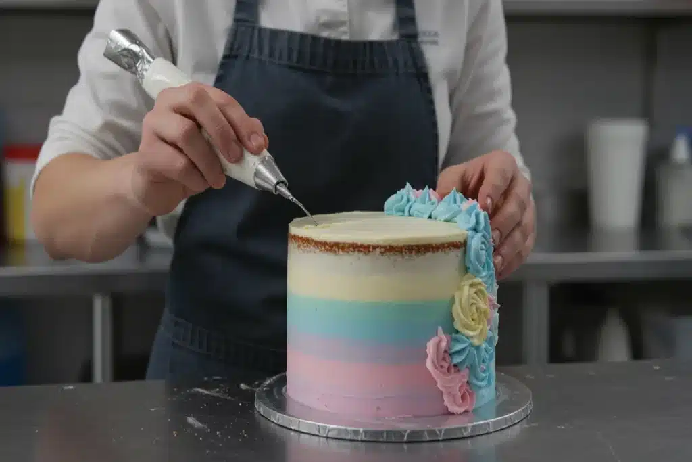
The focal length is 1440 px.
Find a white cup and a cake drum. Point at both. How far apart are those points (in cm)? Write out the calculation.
White cup: pixel (616, 171), depth ≈ 226.1 cm
Cake drum: pixel (396, 427), depth ≈ 102.8 cm
Gap across the image ≈ 45.5 cm
Depth gap = 226.1 − 102.8 = 123.3 cm
Distance = √(gap across the image² + depth gap²) = √(45.5² + 123.3²) = 131.4 cm
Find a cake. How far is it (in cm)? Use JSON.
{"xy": [392, 309], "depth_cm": 104.1}
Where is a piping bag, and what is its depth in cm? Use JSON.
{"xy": [174, 77], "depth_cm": 113.5}
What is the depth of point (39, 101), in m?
2.25
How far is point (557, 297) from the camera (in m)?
2.29
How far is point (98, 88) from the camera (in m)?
1.30
